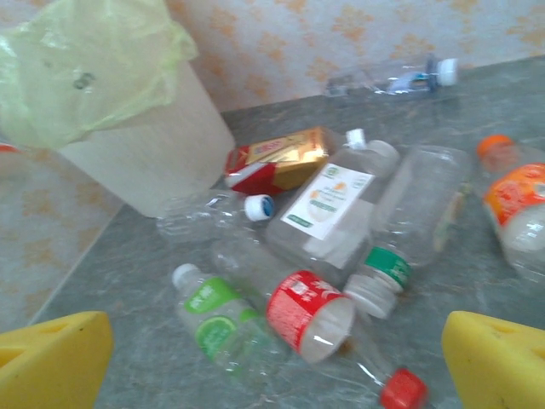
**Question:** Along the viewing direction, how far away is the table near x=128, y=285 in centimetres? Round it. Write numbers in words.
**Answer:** Forty-eight centimetres.

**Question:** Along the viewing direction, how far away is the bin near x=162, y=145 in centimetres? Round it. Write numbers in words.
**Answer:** Forty-six centimetres.

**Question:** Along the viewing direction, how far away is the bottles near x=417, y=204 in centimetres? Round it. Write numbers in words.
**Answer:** Twenty-nine centimetres.

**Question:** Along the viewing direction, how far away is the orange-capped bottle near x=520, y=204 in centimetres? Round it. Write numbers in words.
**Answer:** Twenty-four centimetres.

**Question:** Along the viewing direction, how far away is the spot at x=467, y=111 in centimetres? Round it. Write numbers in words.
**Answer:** Forty centimetres.

